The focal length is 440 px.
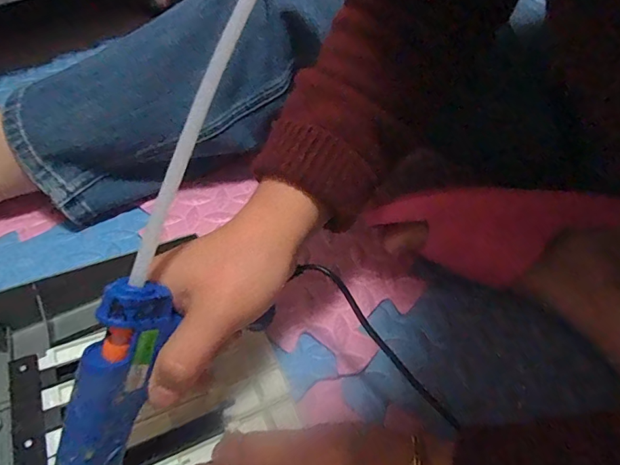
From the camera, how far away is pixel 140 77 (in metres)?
0.384

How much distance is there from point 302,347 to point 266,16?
0.278m

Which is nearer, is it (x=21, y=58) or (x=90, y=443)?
(x=90, y=443)

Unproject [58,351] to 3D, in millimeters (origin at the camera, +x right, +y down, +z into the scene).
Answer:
(-166, 78, 310)

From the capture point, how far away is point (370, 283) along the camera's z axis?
393 millimetres

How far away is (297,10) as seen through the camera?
1.227 feet

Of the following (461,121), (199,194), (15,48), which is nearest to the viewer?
(461,121)

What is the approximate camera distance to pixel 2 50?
624 millimetres

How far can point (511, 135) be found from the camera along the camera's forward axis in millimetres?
338

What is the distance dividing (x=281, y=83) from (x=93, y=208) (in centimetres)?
20.7

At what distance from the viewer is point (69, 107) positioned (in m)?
0.389

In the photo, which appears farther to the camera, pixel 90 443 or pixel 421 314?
pixel 421 314

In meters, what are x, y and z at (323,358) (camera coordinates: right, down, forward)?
(0.011, 0.096, 0.349)

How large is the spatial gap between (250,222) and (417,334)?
19.0 cm

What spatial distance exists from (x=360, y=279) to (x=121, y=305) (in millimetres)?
227

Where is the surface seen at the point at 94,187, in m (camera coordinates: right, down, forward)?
(-0.198, -0.043, 0.416)

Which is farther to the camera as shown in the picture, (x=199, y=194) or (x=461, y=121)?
(x=199, y=194)

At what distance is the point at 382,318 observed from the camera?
1.226 ft

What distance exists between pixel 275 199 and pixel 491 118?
0.191 m

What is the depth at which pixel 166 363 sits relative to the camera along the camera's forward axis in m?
0.222

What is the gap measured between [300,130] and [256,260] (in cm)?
8.3

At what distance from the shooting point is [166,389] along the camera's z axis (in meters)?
0.224

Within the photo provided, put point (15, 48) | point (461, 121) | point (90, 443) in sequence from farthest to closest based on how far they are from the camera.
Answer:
point (15, 48) → point (461, 121) → point (90, 443)
